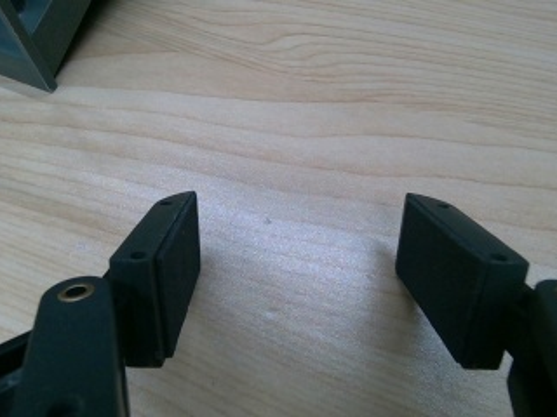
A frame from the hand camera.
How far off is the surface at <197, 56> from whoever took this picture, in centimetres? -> 15
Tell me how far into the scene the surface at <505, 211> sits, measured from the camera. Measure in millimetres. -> 119
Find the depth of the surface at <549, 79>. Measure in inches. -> 6
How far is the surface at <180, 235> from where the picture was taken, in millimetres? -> 77
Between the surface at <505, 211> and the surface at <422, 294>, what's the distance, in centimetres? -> 5
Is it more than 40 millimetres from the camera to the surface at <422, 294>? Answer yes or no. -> Yes.
